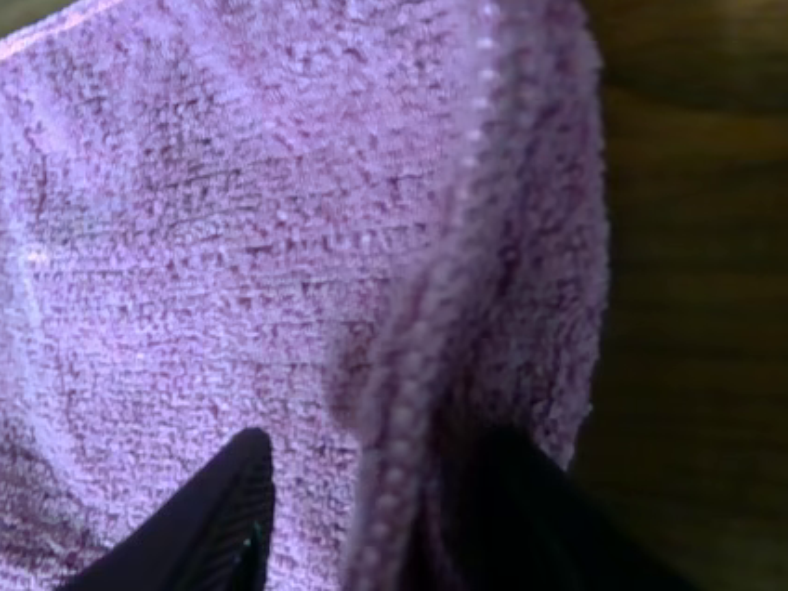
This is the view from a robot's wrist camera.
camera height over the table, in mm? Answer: 90 mm
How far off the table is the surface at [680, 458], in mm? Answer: 0 mm
